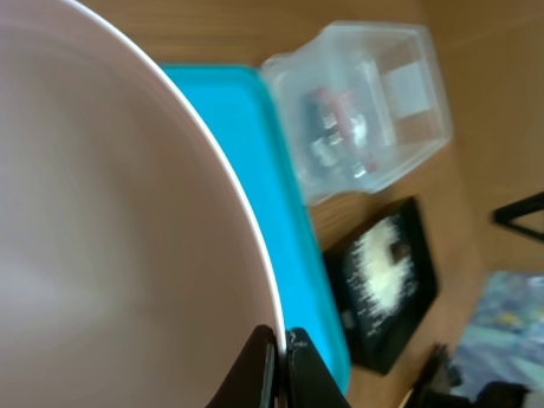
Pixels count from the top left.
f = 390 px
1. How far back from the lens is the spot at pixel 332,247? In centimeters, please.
The camera is 52.3 cm from the spot at pixel 332,247.
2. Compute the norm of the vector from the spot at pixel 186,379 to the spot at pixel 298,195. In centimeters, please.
They're about 34.7 cm apart.
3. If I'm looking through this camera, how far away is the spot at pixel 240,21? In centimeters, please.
The depth is 45.3 cm.
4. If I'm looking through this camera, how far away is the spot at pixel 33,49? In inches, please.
About 4.3 in from the camera.
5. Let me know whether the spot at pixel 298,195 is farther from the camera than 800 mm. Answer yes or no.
No.
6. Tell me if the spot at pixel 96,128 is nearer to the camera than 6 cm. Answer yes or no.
No.
